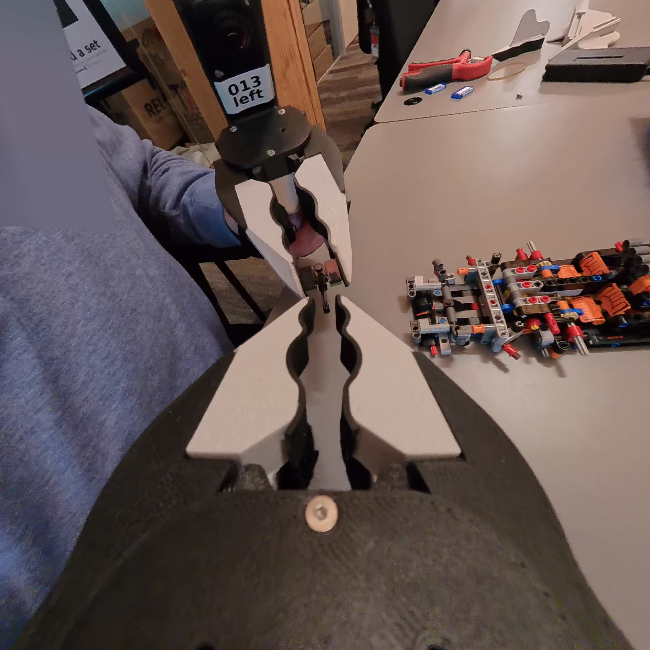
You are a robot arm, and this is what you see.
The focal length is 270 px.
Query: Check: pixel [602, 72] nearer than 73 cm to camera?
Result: Yes.
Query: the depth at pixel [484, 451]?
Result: 6.4 cm.
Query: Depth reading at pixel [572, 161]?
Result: 33.4 cm.
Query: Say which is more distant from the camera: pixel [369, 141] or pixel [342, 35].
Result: Pixel [342, 35].
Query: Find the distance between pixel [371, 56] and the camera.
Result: 295.9 cm.
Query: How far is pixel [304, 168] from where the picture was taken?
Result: 19.9 cm.
